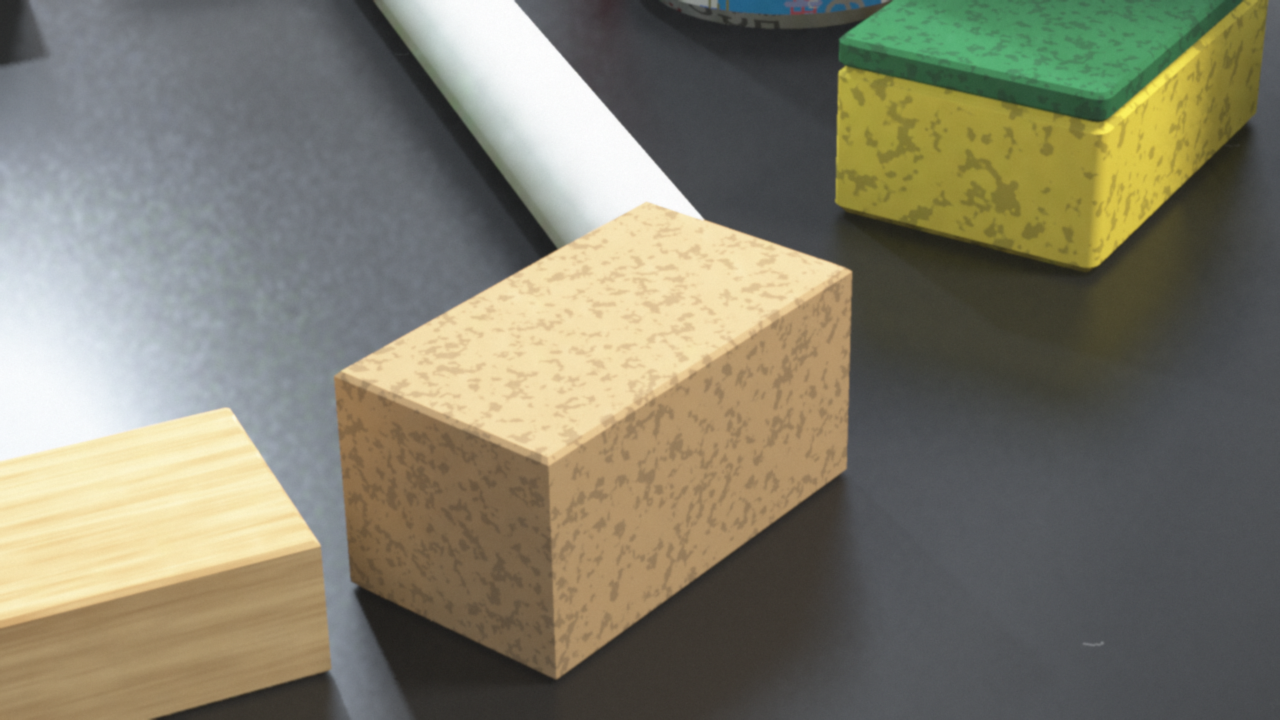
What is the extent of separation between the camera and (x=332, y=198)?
546mm

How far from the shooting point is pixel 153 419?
0.47 m

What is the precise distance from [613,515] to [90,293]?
0.514ft

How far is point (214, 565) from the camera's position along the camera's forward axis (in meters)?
0.39

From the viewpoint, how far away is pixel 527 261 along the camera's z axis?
520 millimetres

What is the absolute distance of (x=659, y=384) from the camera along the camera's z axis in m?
0.40

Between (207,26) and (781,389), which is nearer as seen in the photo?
(781,389)

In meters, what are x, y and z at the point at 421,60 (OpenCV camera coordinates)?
(-0.048, -0.066, 0.584)

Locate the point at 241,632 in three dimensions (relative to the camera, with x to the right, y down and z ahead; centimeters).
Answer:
(-5.9, 4.0, 39.1)

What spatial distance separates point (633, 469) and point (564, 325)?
0.098 feet

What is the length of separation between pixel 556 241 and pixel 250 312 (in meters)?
0.06

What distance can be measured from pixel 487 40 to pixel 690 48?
7.3 cm

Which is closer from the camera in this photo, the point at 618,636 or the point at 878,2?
the point at 618,636

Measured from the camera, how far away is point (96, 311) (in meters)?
0.51

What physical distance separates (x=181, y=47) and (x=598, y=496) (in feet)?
0.86

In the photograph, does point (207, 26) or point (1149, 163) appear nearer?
point (1149, 163)

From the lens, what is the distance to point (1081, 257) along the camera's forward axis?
20.06 inches

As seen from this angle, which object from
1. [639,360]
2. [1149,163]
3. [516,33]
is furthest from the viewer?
[516,33]

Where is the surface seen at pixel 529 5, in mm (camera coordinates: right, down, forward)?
(-26, -85, 638)

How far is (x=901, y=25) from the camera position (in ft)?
1.72

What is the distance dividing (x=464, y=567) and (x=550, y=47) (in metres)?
0.18

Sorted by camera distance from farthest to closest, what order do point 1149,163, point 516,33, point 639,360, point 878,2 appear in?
point 878,2 > point 516,33 > point 1149,163 > point 639,360

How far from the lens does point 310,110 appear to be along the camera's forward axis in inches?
23.05
